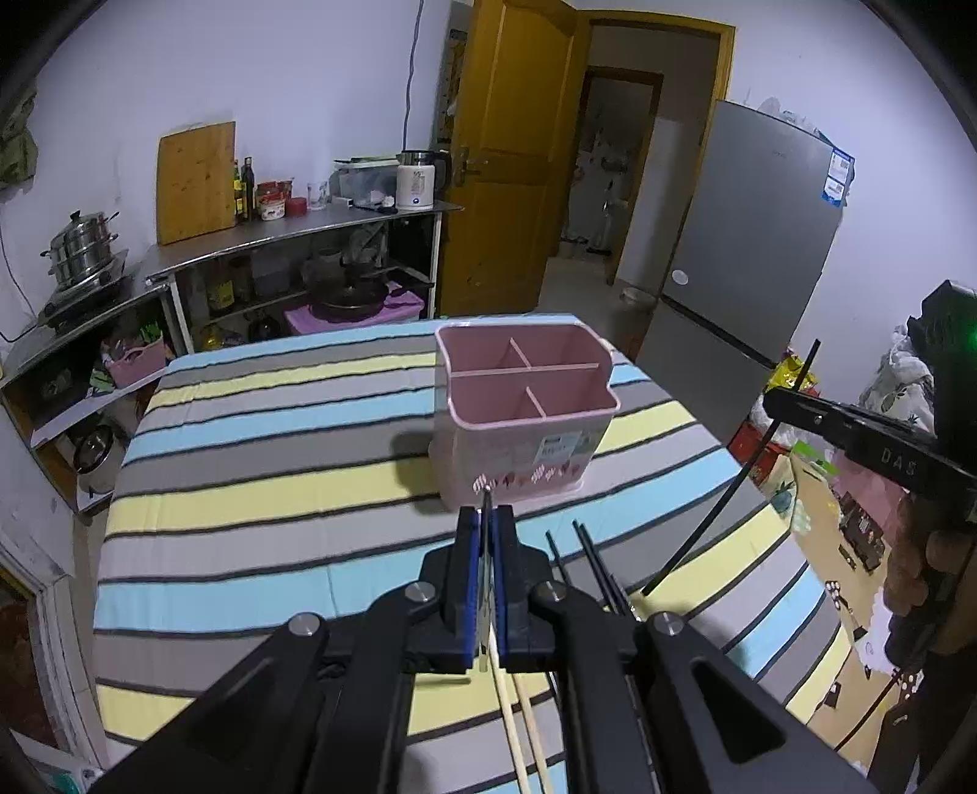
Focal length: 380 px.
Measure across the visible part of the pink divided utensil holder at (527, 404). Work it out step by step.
Physical size ≈ 16.1 cm
Opposite edges: (524, 324), (524, 498)
Size in pixels = 498 − 324 = 174 px
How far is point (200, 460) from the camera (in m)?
0.320
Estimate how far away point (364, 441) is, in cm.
38.2
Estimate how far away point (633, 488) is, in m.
0.378
